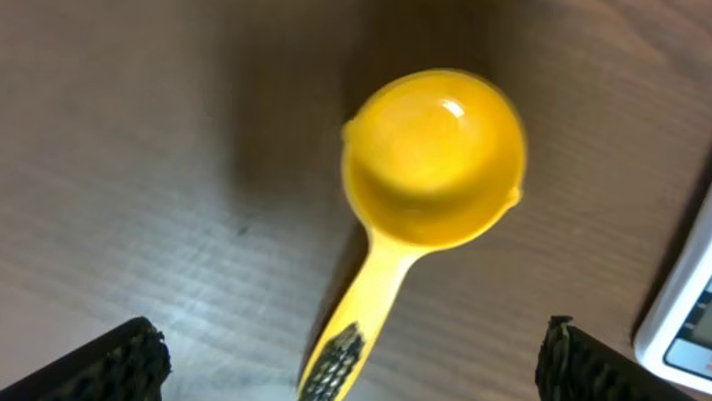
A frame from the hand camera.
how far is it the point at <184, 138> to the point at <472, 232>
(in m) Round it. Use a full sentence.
The Euclidean distance from the point at <184, 138> to the point at <472, 232> measures 0.12 m.
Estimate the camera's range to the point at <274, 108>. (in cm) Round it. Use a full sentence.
The range from the camera to the point at <274, 108> is 18 cm.
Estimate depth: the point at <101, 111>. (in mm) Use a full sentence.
The z-distance from the camera to the point at <101, 111> is 172 mm.
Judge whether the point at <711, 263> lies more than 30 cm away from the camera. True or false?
false
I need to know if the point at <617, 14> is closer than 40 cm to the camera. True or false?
true
